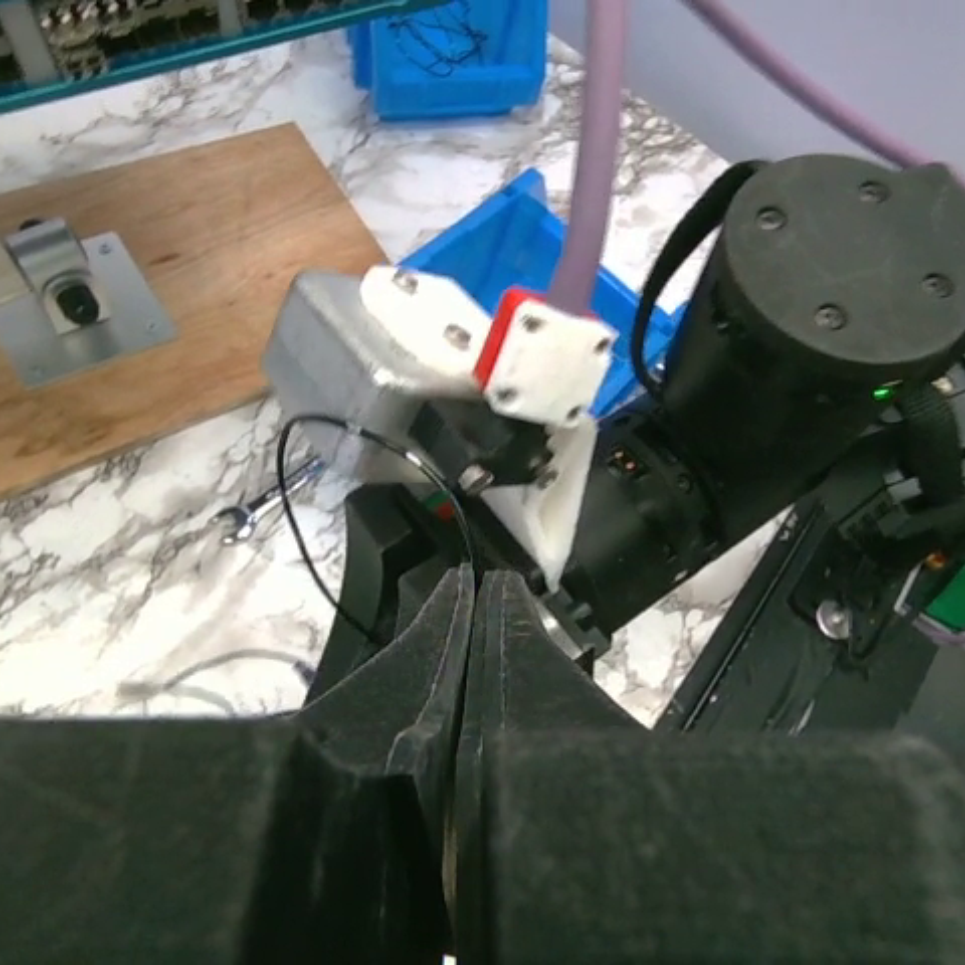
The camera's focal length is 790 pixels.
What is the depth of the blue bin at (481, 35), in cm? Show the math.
Physical span: about 16.4 cm
Edge pixels: (354, 65), (545, 53)
Apparent span = sqrt((545 - 354)^2 + (65 - 53)^2) = 191 px
Depth = focal length * physical span / apparent span = 790 * 16.4 / 191 = 67.8 cm
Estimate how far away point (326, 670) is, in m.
0.23
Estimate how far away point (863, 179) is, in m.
0.18
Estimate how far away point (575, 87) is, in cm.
77.2
